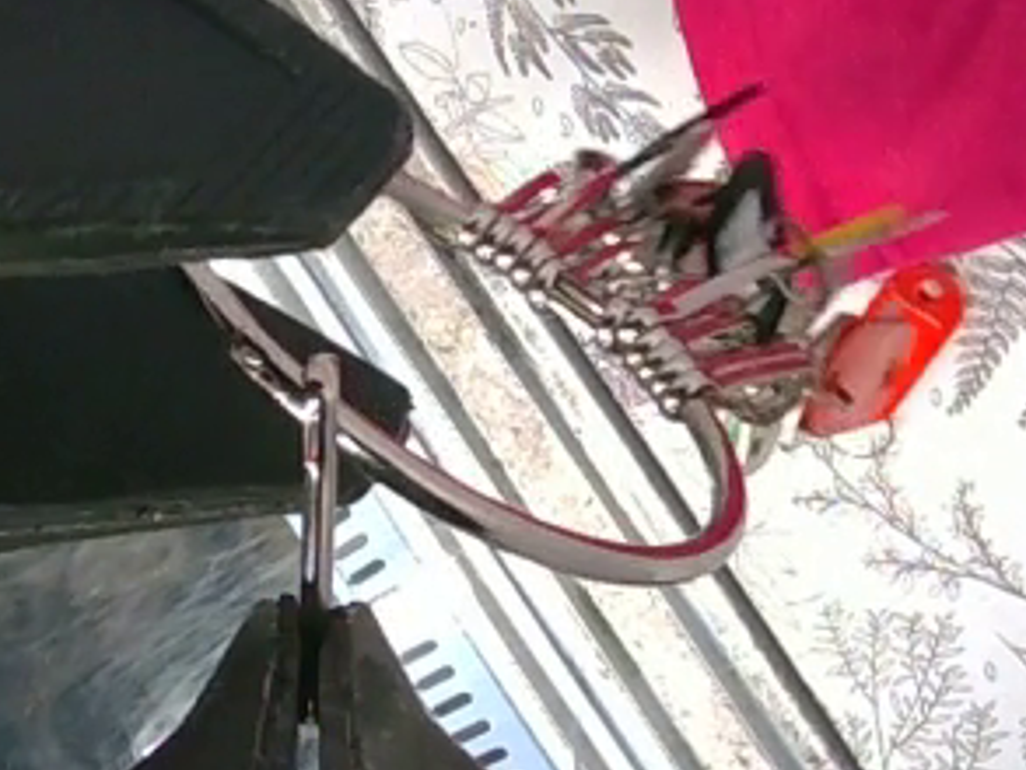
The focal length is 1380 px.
Prompt: Tell me the width of the red tag @ (887, 344) in the real world. Reply in plain English.
Response: The red tag @ (887, 344): about 2.5 cm.

Prompt: please estimate depth for the red tag @ (887, 344)
Reply in plain English.
Response: It's about 36.5 cm away.

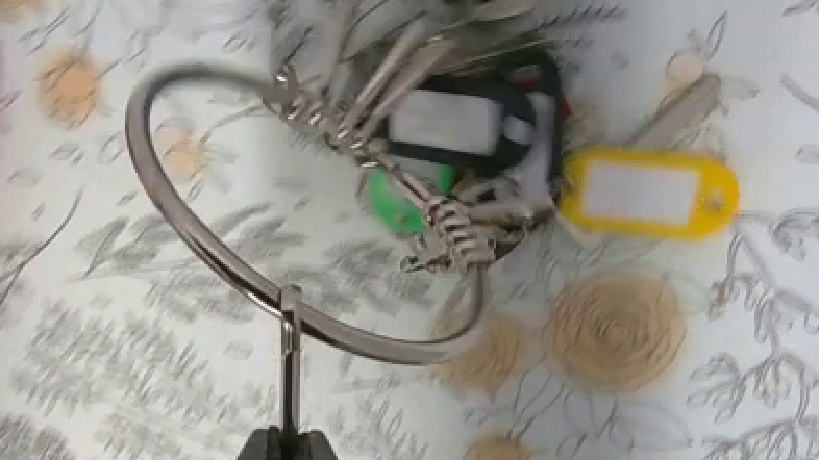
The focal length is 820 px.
Prompt: Tell me the width of the yellow tag in the real world. Reply in plain English.
Response: The yellow tag: about 2.3 cm.

Prompt: please estimate depth for the yellow tag
Reply in plain English.
Response: It's about 22.3 cm away.

